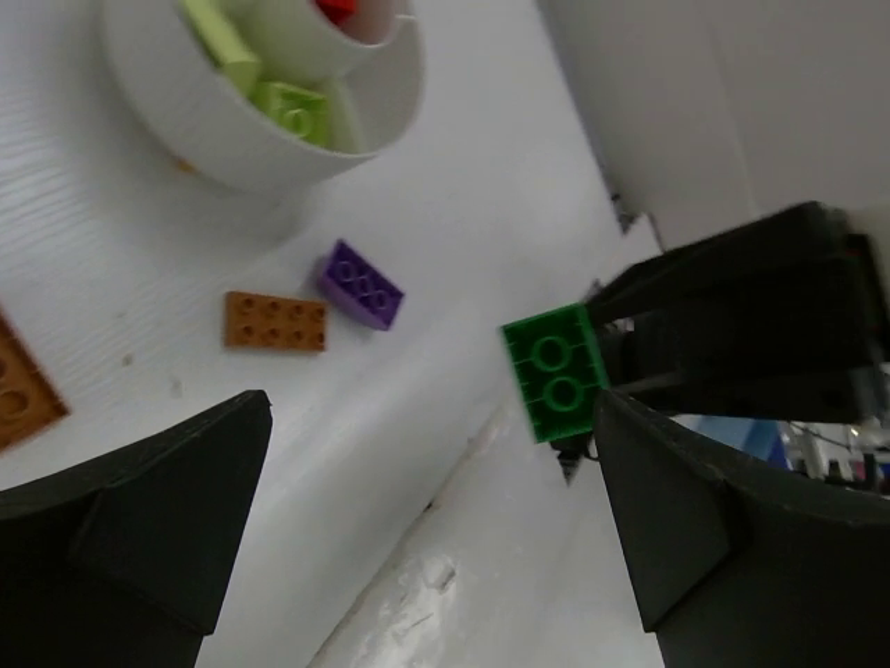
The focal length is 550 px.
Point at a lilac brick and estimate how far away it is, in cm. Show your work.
Location: (353, 285)
Edge pixels: (326, 262), (394, 320)
Span in the image = √((394 - 326)² + (320 - 262)²) = 89 px
True span ≈ 6.2 cm
Distance = focal length · true span / span in the image = 550 · 6.2 / 89 = 38.3 cm
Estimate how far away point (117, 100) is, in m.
0.279
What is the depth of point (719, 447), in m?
0.098
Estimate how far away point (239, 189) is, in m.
0.325
